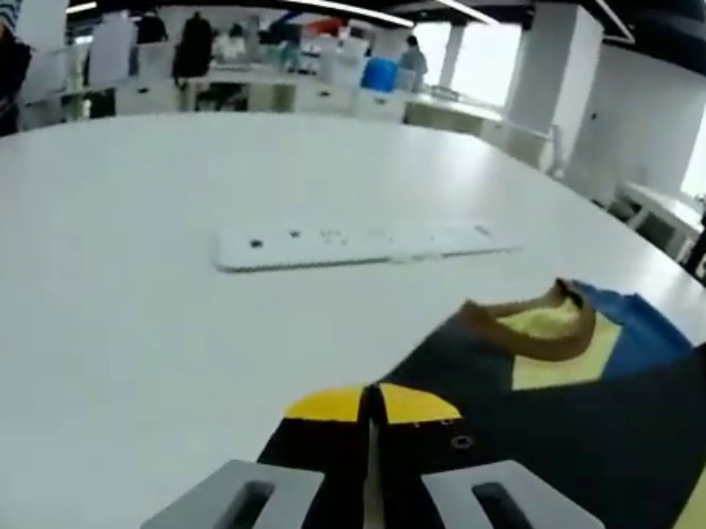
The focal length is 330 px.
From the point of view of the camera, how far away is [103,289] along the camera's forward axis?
0.537 feet

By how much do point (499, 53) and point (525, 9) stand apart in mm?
928

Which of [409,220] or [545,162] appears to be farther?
[545,162]

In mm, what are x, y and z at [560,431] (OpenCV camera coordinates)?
(104, 87, 126)

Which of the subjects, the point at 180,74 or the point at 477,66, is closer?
the point at 180,74

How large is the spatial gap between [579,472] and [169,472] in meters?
0.181

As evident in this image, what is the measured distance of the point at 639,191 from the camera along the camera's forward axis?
4.569 feet

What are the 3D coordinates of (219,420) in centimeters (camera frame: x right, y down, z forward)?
(-5.9, 6.8, 12.2)

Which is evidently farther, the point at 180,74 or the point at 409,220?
the point at 180,74

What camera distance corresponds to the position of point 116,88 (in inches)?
55.36

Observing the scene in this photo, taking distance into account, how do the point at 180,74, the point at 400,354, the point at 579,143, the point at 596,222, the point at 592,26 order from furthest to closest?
the point at 579,143 → the point at 592,26 → the point at 180,74 → the point at 596,222 → the point at 400,354

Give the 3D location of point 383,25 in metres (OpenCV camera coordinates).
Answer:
(0.527, -4.508, 4.947)

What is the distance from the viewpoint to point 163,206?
10.20 inches

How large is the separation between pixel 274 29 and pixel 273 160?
19.002 feet

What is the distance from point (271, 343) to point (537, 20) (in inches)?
182.78

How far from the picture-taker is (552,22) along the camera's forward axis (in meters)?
2.538

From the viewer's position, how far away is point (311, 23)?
4.581 metres

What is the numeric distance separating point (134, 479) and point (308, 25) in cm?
624.2

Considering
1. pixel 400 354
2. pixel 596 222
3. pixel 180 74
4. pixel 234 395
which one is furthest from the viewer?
pixel 180 74

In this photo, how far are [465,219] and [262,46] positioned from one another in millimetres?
5823

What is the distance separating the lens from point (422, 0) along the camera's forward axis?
4.282m

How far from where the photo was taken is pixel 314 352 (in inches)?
6.51

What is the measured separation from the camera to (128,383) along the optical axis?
0.399 ft
